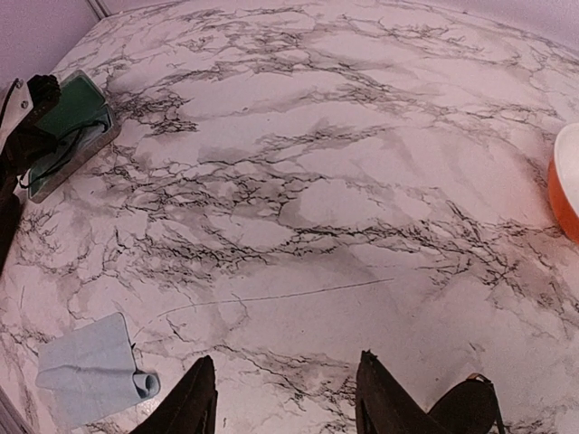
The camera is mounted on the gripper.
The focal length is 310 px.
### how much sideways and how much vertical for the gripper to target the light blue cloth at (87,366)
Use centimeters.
17.9 cm left, 13.5 cm down

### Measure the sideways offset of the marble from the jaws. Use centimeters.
2.9 cm right

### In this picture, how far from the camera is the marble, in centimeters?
25.6 cm

